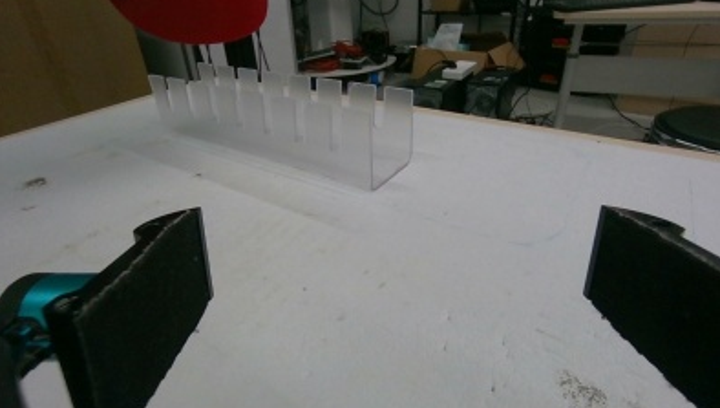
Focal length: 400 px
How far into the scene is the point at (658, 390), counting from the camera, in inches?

6.6 inches

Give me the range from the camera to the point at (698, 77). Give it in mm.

1449 millimeters

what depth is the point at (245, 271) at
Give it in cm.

24.4 centimeters

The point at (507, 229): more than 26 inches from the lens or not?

no

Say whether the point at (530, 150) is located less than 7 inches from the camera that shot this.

no

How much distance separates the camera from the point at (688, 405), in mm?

162 millimeters

